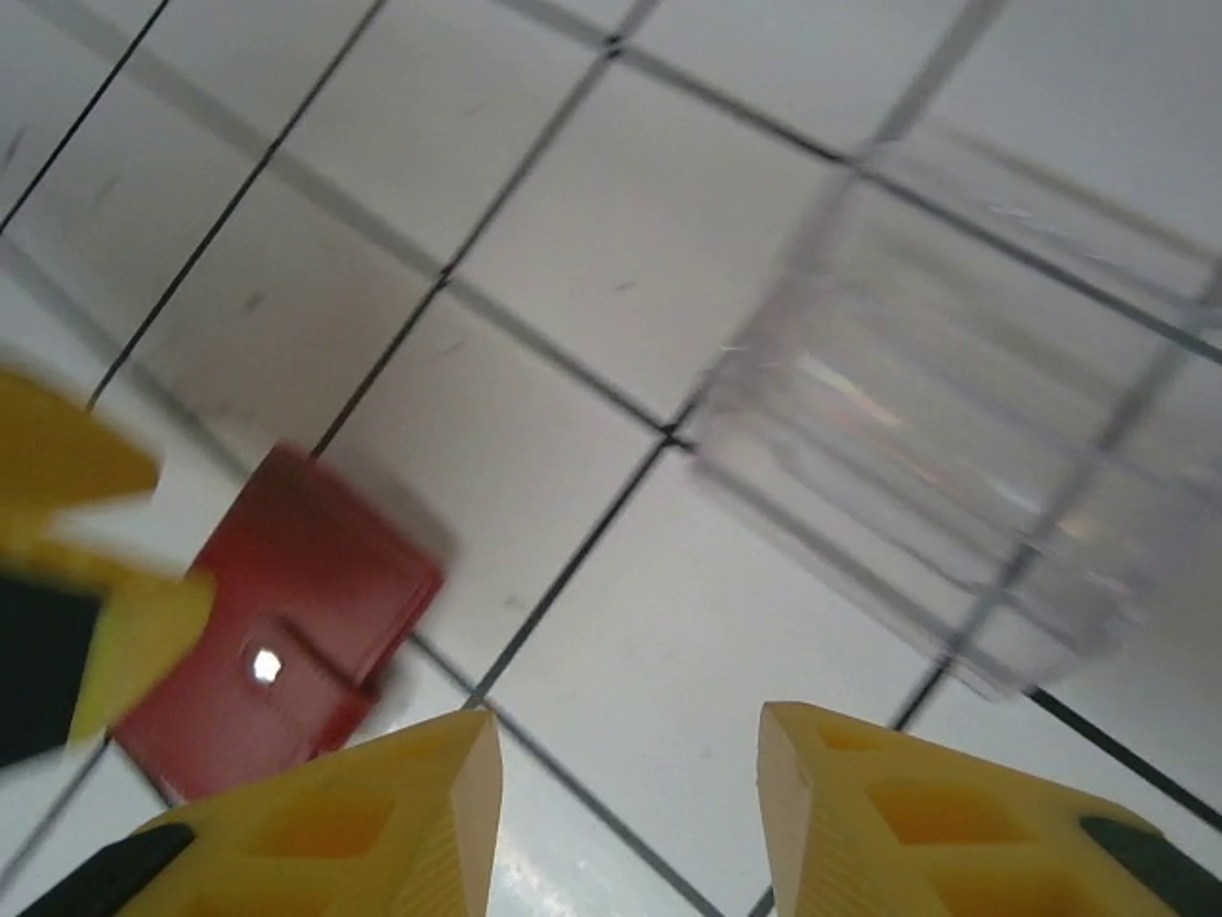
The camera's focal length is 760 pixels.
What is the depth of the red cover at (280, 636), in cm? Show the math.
Actual size ~ 10.5 cm
Endpoints: (176, 793), (367, 507)
Size in pixels = sqrt((367 - 176)**2 + (793 - 507)**2) = 344 px
Distance = focal length * actual size / size in pixels = 760 * 10.5 / 344 = 23.2 cm
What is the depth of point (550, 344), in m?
0.25
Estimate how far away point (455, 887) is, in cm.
7.2
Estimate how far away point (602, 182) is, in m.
0.25
